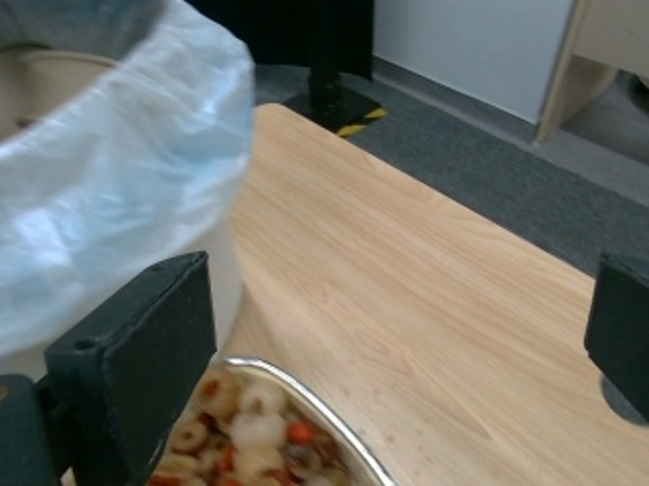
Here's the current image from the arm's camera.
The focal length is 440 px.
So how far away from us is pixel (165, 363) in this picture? 7.7 cm.
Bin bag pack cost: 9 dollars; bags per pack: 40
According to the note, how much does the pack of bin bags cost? 9 dollars
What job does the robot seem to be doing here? Possibly clearing food into a bin
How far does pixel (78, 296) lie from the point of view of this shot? It's about 17.5 cm away.
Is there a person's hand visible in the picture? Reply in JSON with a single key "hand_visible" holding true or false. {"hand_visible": false}
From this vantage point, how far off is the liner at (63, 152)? Roughly 17.2 cm.
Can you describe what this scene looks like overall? A light wood-grain table holds a white bin lined with a pale plastic bag, next to a metal-rimmed dish of what looks like mixed food. Two dark gripper jaws reach in from the sides. Behind the table are a grey carpeted floor and some pale furniture.
